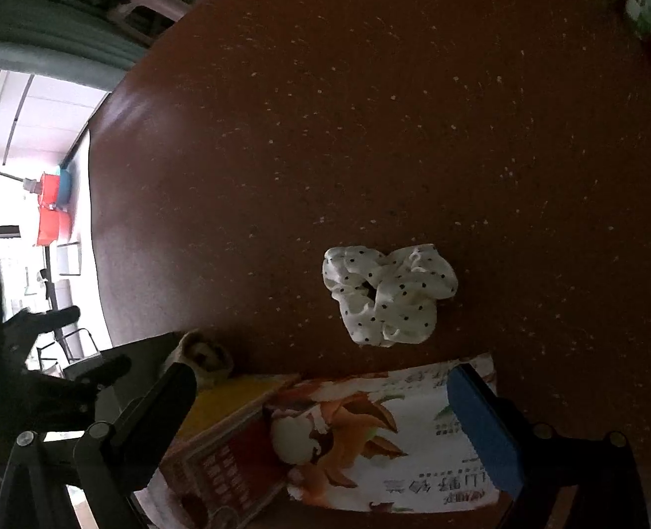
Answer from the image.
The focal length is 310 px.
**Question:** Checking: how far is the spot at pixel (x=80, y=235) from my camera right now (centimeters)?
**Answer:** about 154.6 cm

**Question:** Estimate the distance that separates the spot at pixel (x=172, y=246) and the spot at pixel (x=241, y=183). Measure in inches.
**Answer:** about 4.6 in

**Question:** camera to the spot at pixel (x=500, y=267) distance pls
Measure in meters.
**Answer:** about 0.177 m

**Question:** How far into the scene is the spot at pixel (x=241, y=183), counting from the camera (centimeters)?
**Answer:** about 26.1 cm

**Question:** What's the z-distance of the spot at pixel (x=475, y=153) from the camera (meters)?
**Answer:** about 0.179 m

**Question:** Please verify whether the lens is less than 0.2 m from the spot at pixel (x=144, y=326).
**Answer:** no

